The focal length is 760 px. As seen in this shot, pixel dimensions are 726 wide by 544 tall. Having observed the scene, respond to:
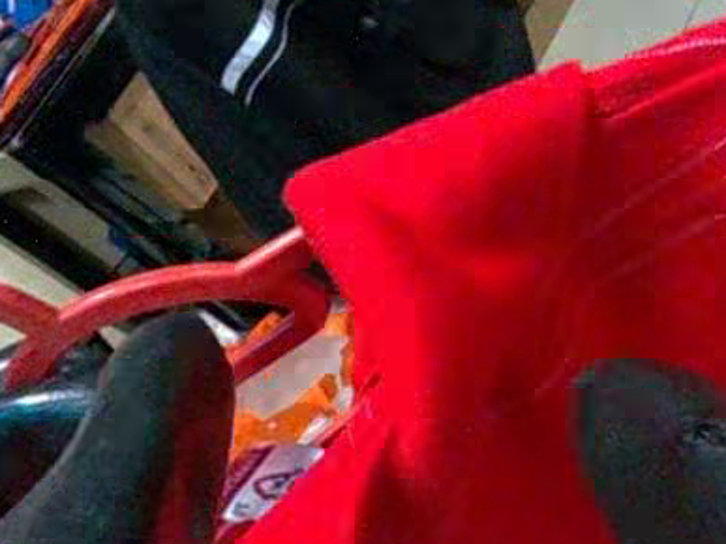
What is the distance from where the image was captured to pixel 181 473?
0.243 ft

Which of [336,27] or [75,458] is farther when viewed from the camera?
[336,27]

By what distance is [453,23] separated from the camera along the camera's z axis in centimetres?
69.9

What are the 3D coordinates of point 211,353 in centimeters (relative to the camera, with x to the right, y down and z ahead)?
(-1.8, 1.0, 9.1)

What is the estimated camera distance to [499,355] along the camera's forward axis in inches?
4.80

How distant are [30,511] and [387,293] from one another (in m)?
0.063

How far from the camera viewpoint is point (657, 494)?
0.077 m

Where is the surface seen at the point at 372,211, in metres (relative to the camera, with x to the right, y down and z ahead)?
(0.001, -0.009, 0.116)

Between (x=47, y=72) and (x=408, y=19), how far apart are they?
685 millimetres

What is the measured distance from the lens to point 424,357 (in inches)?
4.50

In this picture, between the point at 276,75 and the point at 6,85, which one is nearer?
the point at 276,75

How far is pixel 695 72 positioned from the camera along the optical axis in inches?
4.80

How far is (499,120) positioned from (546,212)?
0.016m

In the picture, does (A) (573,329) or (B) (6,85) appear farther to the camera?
(B) (6,85)

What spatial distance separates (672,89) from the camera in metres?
0.122

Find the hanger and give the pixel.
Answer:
(169,293)

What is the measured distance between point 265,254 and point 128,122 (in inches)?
39.62

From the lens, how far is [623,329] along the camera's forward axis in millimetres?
133
